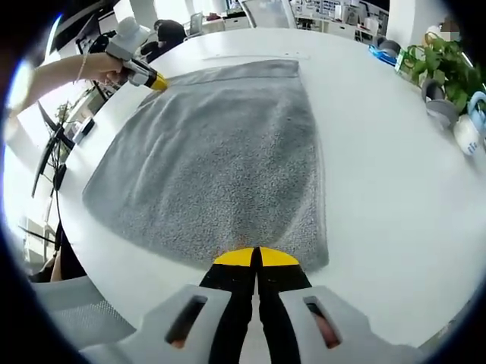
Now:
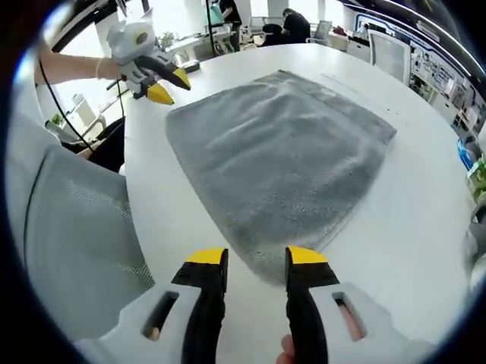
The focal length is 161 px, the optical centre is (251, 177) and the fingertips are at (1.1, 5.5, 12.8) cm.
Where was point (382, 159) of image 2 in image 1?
[303, 90]
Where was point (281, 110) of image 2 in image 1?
[178, 113]
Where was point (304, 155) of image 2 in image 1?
[229, 135]
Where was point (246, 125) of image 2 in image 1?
[154, 150]
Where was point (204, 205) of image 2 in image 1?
[171, 259]
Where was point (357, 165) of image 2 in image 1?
[288, 108]
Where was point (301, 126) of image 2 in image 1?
[206, 113]
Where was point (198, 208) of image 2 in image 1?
[166, 265]
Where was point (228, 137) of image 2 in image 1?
[145, 175]
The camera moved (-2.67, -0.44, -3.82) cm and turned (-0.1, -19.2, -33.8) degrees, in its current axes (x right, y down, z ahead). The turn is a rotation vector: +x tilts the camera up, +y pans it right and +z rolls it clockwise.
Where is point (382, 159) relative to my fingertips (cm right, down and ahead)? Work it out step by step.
Same point in image 1: (303, 90)
Lens distortion: too large to triangulate
Estimated depth: about 19.7 cm
Right of the camera: about 21.2 cm
Down from the camera: about -2.9 cm
From the fingertips = (right, down, depth) - fingertips = (21.2, -2.9, 19.7) - (1.1, 5.5, 12.8) = (20.1, -8.4, 6.9) cm
Between the fingers? no
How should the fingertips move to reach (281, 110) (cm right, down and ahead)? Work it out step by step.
Same point in image 1: (178, 113)
Lens distortion: too large to triangulate
Estimated depth: about 26.8 cm
Right of the camera: about 5.3 cm
Down from the camera: about -12.1 cm
From the fingertips = (right, down, depth) - fingertips = (5.3, -12.1, 26.8) - (1.1, 5.5, 12.8) = (4.2, -17.6, 14.0) cm
Between the fingers? no
